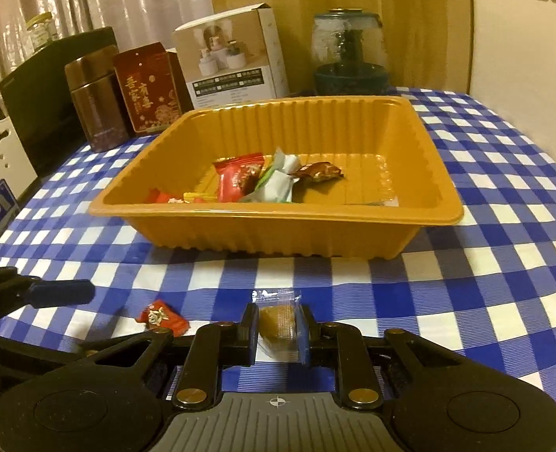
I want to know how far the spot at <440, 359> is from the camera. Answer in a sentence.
I'd estimate 2.6in.
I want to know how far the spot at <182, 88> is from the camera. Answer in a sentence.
I'd estimate 17.7in.
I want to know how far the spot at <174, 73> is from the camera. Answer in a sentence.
I'd estimate 16.7in.
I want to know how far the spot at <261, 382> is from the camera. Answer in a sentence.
I'd estimate 6.0in.
